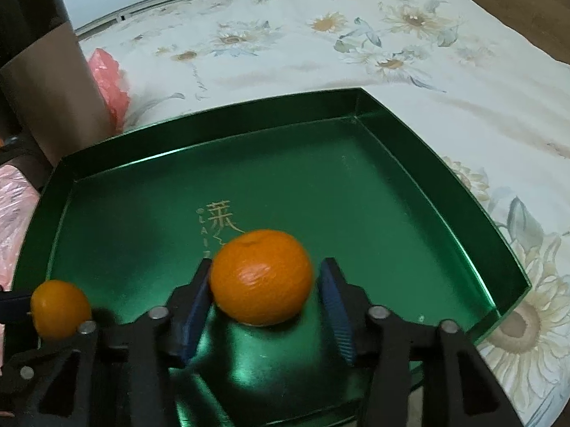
How wide is the bigger orange at (260,277), so I know how far to open the claw in m? A rough figure will do. Format: JSON
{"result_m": 0.04}
Which is further off, the floral bedspread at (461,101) or the smaller orange at (69,309)? Format: JSON
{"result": "floral bedspread"}
